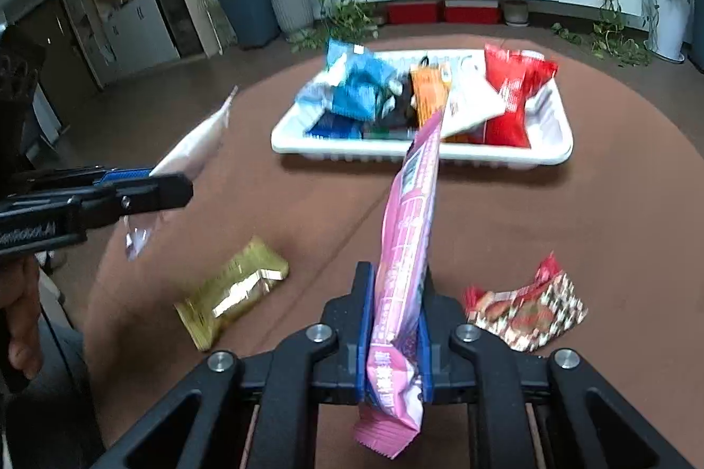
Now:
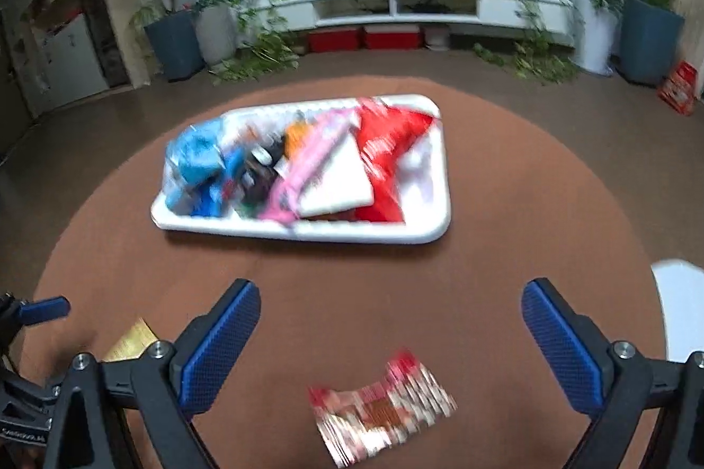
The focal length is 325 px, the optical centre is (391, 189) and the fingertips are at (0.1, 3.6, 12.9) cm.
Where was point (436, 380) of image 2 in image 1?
[572, 287]
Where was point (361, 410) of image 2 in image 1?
[514, 311]
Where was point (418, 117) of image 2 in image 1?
[540, 63]
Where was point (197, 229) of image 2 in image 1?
[319, 153]
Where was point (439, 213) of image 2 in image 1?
[565, 141]
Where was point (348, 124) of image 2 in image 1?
[477, 65]
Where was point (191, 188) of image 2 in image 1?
[326, 109]
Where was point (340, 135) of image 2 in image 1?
[471, 73]
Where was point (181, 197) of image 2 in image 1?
[316, 117]
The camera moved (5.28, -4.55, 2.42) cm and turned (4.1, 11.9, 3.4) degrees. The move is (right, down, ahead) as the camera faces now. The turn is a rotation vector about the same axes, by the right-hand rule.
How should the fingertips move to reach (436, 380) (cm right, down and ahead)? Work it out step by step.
In image 1: (572, 287)
Lens distortion: too large to triangulate
Depth ≈ 17.7 cm
Right of the camera ≈ 2.8 cm
Down from the camera ≈ 12.0 cm
Offset = (right, down, depth) − fingertips = (2.8, 12.0, 17.7) − (0.1, 3.6, 12.9) = (2.7, 8.4, 4.8) cm
Would the fingertips close on that exact spot? no
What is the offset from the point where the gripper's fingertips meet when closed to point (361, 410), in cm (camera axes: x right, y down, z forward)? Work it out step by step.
In image 1: (514, 311)
Lens distortion: too large to triangulate
Depth ≈ 16.4 cm
Right of the camera ≈ -1.8 cm
Down from the camera ≈ 13.4 cm
Offset = (right, down, depth) − fingertips = (-1.8, 13.4, 16.4) − (0.1, 3.6, 12.9) = (-1.9, 9.8, 3.5) cm
Would the fingertips close on that exact spot? no
